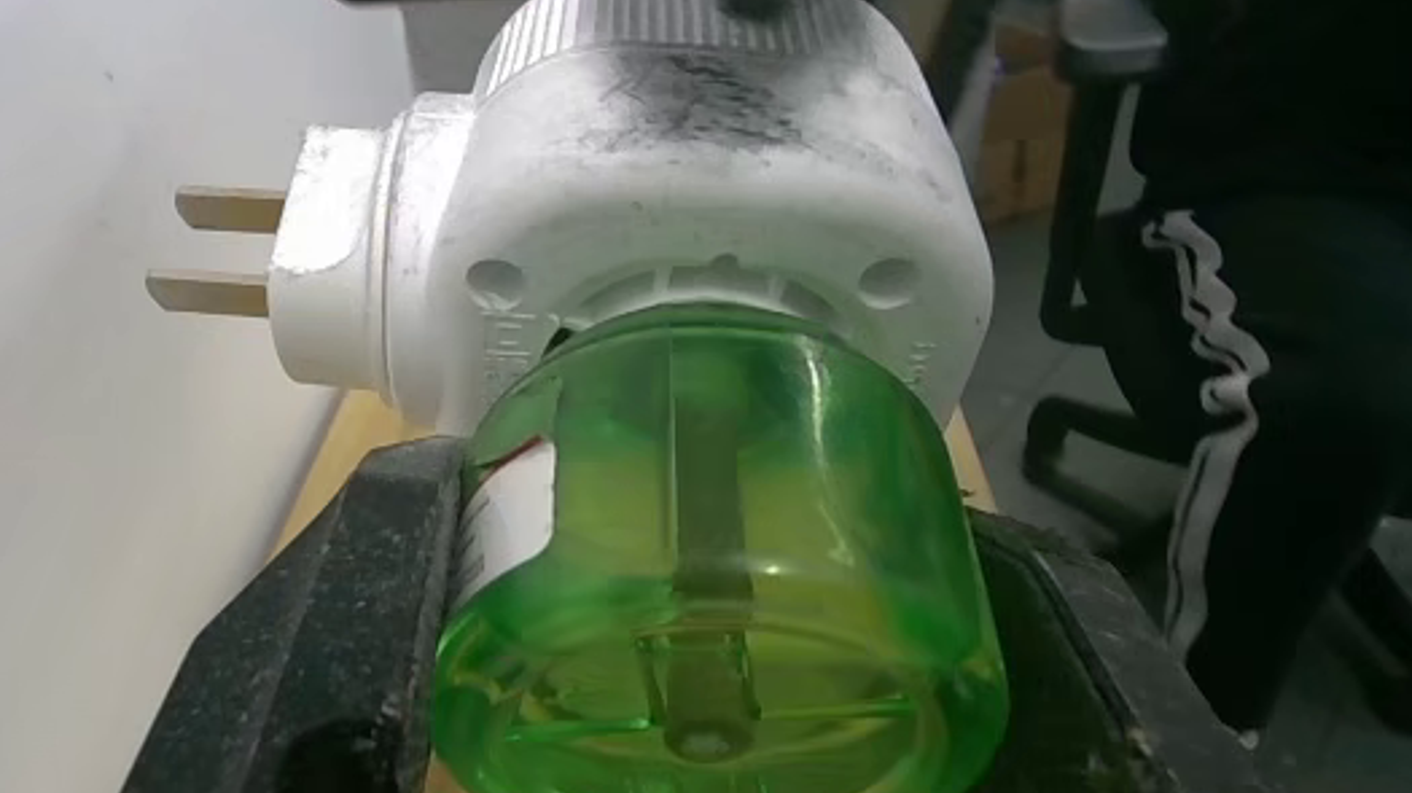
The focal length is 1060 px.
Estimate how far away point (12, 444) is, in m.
0.311
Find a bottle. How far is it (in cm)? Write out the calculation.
Position in the image: (719, 643)
Edges: (455, 583), (980, 583)
Size in pixels = 980 - 455 = 525 px
Physical size: about 3.6 cm
Depth = focal length * physical size / size in pixels = 1060 * 3.6 / 525 = 7.3 cm
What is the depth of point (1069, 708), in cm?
6.9
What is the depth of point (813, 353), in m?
0.084
